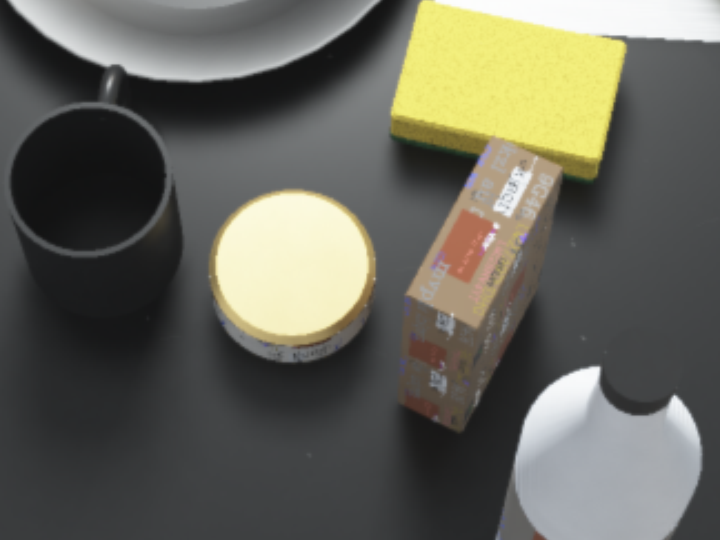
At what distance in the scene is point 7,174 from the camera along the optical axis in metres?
1.144

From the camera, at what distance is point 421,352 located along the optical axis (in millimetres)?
1106

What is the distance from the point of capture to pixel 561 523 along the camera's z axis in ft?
3.217

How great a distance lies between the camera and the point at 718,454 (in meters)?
1.186

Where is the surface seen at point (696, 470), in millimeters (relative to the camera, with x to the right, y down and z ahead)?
(140, 83, 984)

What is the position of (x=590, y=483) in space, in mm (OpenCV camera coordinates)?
(93, 87, 956)

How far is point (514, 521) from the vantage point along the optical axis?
41.34 inches

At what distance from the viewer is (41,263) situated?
115.9 centimetres

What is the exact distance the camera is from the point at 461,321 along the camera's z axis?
1.044 meters

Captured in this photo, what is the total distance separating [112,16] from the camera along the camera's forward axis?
1.261 meters

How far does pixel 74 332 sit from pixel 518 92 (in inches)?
10.38

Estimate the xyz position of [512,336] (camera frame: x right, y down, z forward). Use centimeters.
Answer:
(7.8, 3.4, 120.7)

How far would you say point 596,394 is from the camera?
35.90 inches
